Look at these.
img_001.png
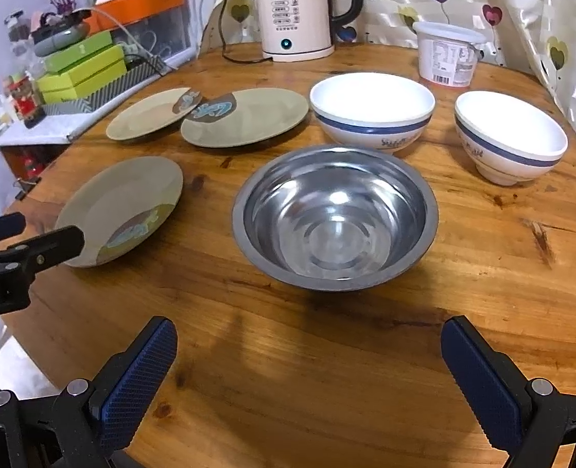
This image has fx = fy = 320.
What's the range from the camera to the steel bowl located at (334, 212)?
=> 23.5 centimetres.
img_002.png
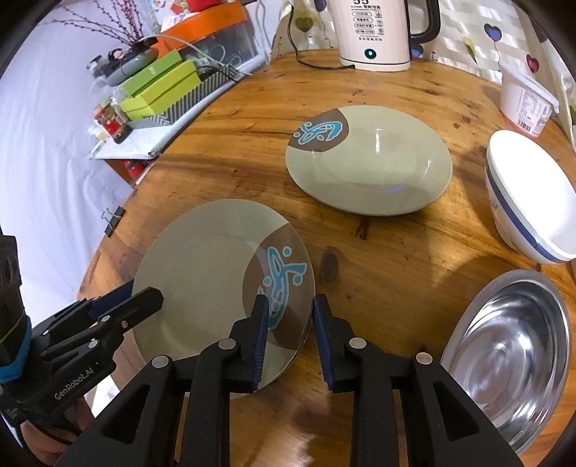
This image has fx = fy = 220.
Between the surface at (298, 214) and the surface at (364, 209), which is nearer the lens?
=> The surface at (364, 209).
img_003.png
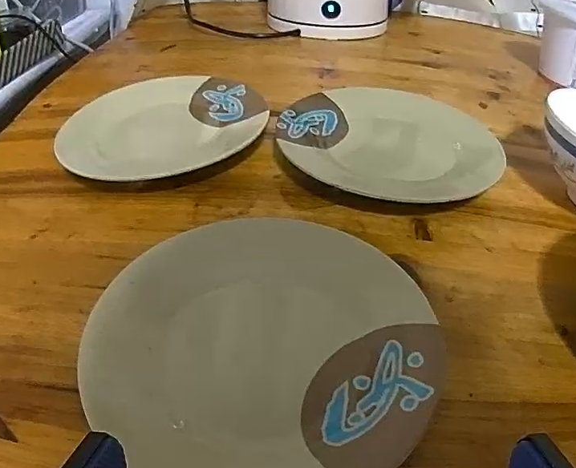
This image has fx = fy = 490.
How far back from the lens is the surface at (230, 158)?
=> 32.2 centimetres.
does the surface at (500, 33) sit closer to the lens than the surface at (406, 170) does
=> No.
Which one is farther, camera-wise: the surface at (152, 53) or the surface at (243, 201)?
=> The surface at (152, 53).
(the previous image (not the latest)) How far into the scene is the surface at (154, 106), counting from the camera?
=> 34.9 centimetres.
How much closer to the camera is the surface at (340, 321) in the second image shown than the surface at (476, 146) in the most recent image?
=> 22.2 centimetres.
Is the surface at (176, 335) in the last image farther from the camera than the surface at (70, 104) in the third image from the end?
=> No.
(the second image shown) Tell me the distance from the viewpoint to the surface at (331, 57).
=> 35.2 centimetres.
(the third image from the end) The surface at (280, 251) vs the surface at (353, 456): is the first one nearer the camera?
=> No.
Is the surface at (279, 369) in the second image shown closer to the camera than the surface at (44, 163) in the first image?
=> Yes.
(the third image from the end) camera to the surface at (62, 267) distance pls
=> 24.2 centimetres.
